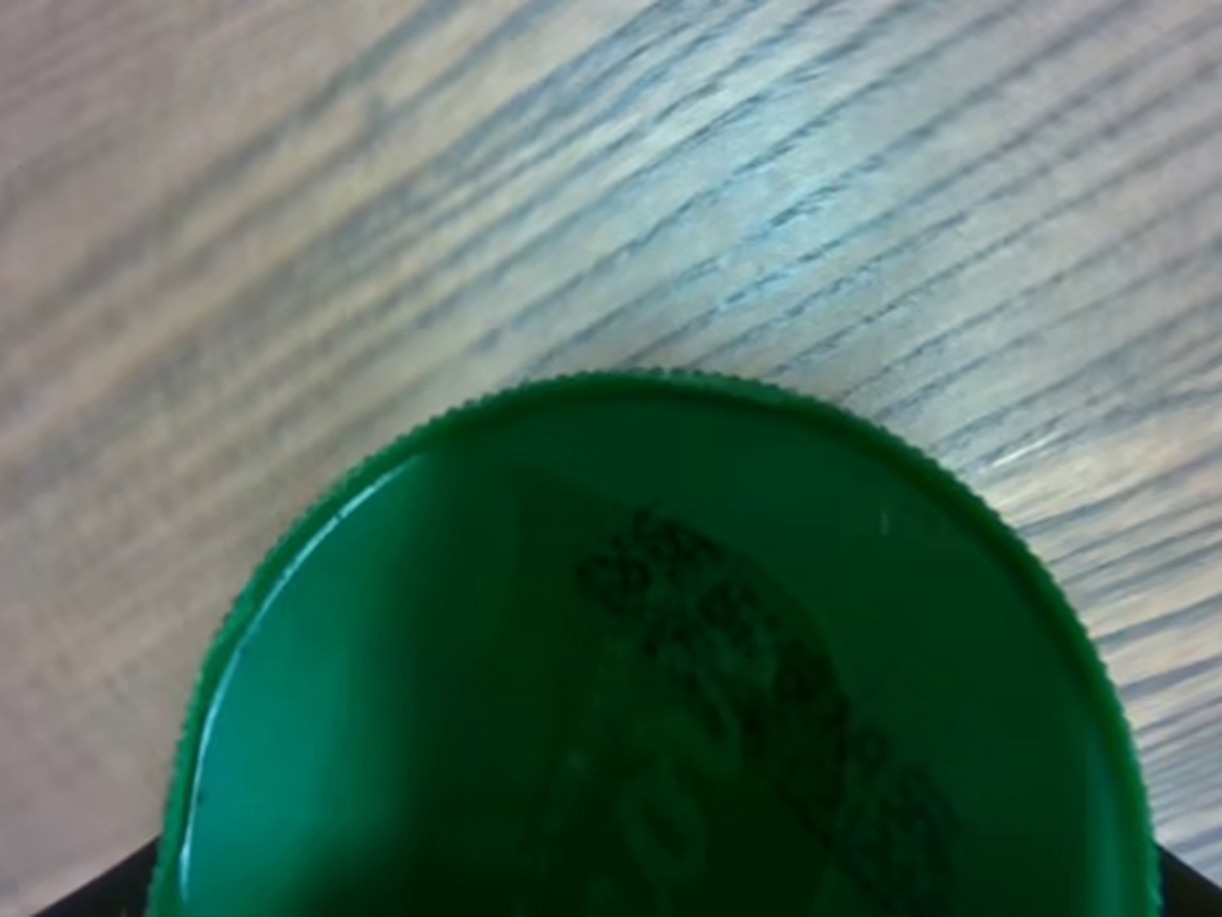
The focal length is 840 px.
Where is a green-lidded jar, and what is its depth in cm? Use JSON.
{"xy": [655, 669], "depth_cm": 5.9}
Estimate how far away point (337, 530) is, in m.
0.060
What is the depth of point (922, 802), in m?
0.057
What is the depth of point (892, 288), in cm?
14.1
